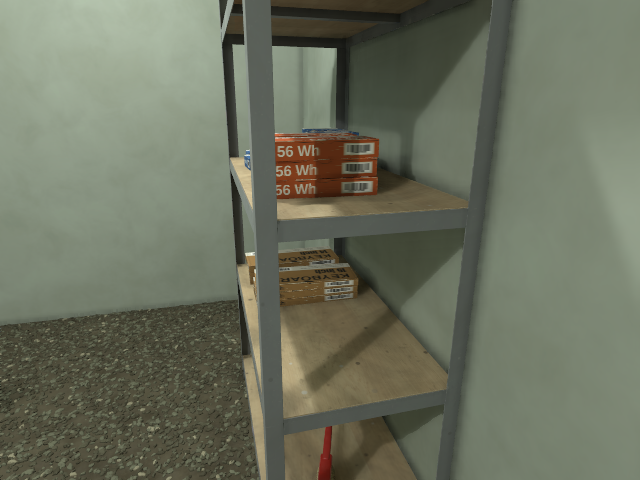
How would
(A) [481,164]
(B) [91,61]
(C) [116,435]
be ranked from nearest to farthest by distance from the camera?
1. (A) [481,164]
2. (C) [116,435]
3. (B) [91,61]

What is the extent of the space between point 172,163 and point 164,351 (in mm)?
964

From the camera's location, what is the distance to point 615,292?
0.561 metres

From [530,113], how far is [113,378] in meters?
1.850

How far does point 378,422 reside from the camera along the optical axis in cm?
141.8

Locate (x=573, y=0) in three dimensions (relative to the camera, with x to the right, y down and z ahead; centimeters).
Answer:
(36.1, -34.1, 58.8)

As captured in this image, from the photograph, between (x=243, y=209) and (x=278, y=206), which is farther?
(x=243, y=209)

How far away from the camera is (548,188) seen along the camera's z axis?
659mm

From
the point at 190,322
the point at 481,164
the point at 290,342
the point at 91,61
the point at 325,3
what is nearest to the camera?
the point at 481,164

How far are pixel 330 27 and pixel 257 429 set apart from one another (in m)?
1.322

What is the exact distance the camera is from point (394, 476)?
3.978ft

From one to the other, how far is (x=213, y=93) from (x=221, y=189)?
0.503 metres

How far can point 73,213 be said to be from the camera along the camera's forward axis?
2142mm

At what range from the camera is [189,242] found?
2.341 m

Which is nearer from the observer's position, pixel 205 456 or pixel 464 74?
pixel 464 74

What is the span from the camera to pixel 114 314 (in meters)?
2.340

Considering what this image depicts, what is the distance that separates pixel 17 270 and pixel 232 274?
1103mm

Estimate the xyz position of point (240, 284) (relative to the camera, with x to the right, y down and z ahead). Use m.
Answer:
(-0.285, 0.160, 1.481)

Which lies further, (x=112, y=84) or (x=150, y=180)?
(x=150, y=180)

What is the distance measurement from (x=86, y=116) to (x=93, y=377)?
1235 millimetres

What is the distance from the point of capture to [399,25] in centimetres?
109.3

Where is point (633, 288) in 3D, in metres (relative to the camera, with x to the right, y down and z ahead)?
(0.407, 0.063, 0.536)

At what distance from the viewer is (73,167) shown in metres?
2.077
